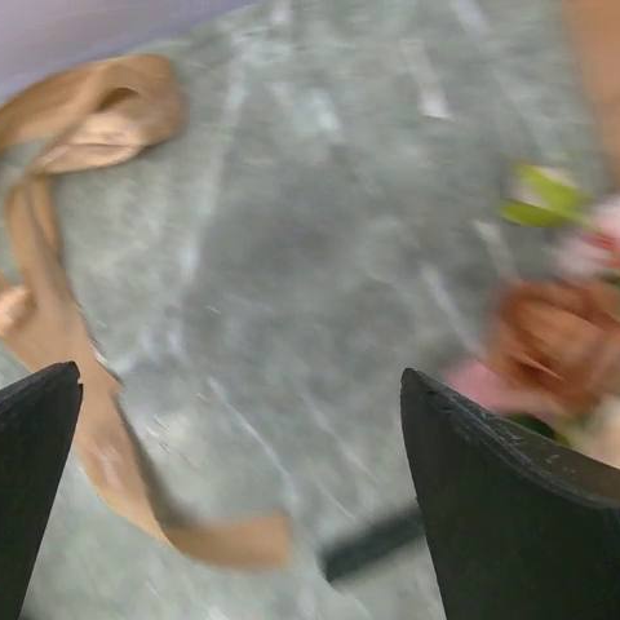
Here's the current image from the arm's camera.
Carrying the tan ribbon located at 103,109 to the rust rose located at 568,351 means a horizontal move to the right in the frame.
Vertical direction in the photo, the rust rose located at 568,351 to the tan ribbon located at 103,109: up.
